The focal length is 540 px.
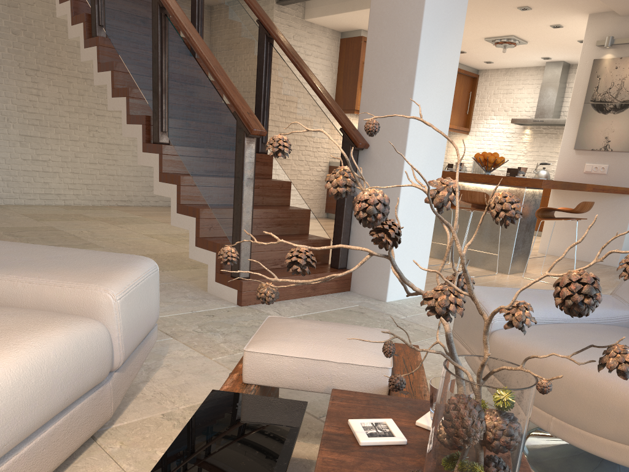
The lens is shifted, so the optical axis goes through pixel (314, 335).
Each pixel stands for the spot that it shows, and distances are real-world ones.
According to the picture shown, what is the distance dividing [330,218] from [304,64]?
1151 mm

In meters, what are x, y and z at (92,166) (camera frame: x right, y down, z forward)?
(-3.22, -2.46, 7.76)

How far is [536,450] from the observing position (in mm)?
1837

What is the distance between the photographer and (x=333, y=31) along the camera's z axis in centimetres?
811

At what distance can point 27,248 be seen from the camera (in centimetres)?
190

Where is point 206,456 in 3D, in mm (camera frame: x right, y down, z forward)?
(-216, 243, 1075)

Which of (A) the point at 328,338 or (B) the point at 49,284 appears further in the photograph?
(B) the point at 49,284

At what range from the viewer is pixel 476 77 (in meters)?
10.1

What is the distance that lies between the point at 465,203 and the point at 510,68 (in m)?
5.84

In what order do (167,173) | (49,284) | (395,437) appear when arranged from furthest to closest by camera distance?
(167,173) → (49,284) → (395,437)

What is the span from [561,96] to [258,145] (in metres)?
7.05

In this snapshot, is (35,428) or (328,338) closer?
(35,428)

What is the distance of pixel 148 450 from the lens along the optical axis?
1.67 m

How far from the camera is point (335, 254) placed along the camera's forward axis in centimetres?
394

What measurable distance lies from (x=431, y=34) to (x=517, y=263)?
8.77ft

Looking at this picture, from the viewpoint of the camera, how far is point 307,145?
402cm

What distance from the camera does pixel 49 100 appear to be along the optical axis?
7.15m

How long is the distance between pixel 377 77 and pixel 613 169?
13.8ft

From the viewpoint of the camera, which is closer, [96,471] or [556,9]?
[96,471]

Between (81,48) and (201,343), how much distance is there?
3.30 meters

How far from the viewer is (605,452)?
4.72 ft

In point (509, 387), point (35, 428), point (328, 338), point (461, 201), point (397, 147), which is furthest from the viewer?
point (461, 201)

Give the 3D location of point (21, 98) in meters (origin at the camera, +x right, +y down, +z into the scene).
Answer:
(-3.79, -3.06, 6.92)
